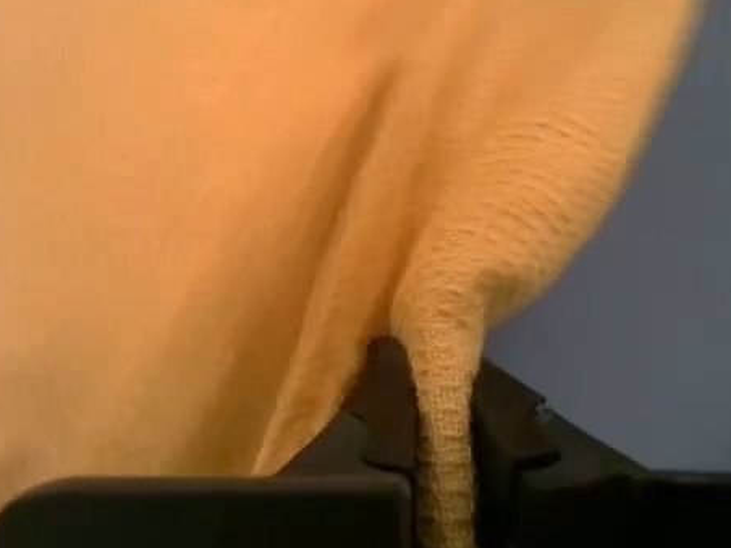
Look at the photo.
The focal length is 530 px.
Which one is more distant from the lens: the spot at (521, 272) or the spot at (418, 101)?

the spot at (418, 101)

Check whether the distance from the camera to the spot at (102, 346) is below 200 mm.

yes

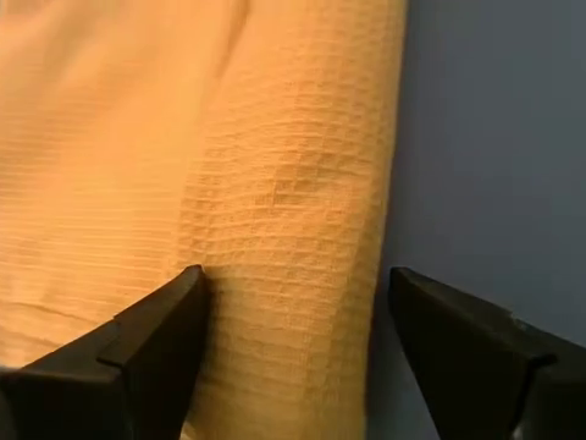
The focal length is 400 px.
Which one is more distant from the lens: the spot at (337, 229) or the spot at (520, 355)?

the spot at (337, 229)

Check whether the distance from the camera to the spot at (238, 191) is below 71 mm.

no

